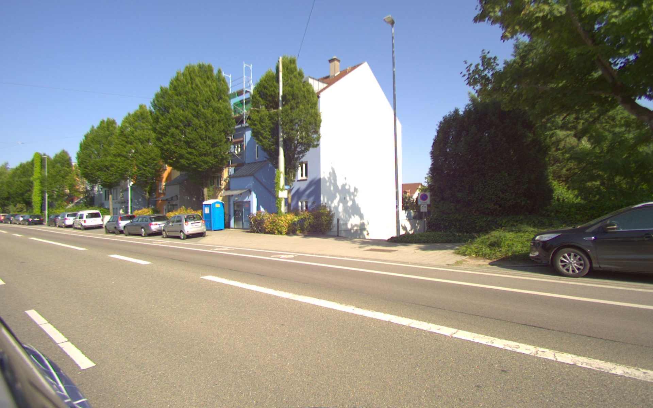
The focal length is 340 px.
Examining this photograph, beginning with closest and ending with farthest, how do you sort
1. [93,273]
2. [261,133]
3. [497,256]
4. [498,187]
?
[93,273] → [497,256] → [498,187] → [261,133]

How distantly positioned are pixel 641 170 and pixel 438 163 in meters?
7.17

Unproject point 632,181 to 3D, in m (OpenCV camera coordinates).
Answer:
(11.40, -0.78, 12.42)

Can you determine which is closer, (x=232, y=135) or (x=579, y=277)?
(x=579, y=277)

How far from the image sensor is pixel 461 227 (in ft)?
51.1

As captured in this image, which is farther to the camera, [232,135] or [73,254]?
[232,135]

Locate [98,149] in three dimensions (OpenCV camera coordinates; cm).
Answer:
(-2647, -614, 4020)

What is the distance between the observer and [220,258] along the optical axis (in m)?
11.1

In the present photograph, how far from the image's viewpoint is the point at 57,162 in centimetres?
5340

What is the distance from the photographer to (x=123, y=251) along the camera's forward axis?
13034mm

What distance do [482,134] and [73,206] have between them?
57269 millimetres

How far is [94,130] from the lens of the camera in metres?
42.2

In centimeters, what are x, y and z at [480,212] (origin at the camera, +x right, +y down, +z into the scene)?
(714, 42, 1522)

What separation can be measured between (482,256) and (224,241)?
1335 centimetres

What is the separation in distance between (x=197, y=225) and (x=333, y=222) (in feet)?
30.0

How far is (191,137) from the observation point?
25.5 meters

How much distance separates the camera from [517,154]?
46.4 ft

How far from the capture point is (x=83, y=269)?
350 inches

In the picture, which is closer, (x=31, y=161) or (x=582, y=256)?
(x=582, y=256)

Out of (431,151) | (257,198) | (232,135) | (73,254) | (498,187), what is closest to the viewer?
(73,254)

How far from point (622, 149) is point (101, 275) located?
17502mm

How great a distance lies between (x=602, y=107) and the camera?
38.3 feet

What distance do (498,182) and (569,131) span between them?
58.5 feet
